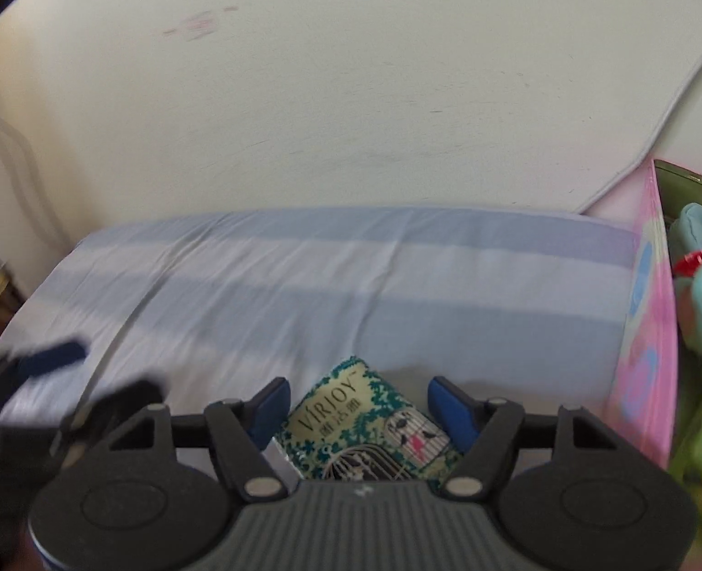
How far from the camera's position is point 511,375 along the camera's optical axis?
16.4 cm

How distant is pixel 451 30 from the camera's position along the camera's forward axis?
0.20 m

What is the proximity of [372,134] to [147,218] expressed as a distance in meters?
0.37

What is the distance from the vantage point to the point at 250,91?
0.28m

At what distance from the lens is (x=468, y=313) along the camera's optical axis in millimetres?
202

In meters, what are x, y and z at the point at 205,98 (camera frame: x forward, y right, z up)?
(0.296, -0.153, 0.197)

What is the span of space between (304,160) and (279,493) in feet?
1.04

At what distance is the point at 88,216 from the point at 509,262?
2.193 feet

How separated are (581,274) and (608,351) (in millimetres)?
69

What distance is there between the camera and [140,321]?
0.27m

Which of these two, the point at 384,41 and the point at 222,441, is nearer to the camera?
the point at 222,441

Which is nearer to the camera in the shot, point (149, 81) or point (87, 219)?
point (149, 81)

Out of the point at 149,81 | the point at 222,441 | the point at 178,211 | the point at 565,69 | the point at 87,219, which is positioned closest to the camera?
the point at 222,441

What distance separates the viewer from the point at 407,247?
0.27 metres

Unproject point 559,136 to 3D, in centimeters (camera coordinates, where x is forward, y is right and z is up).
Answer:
(22.7, 17.2, 12.9)

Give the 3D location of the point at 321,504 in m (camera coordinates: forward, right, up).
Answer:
(0.050, -0.005, -0.038)

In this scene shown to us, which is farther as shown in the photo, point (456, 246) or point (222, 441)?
point (456, 246)

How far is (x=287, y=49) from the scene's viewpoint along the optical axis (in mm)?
244

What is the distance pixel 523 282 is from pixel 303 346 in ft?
0.50

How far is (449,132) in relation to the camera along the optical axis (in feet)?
0.86

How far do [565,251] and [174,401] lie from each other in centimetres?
30.4

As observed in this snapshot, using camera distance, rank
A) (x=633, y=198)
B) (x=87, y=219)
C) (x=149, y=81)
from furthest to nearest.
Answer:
(x=87, y=219), (x=149, y=81), (x=633, y=198)

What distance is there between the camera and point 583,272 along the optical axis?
0.21 metres
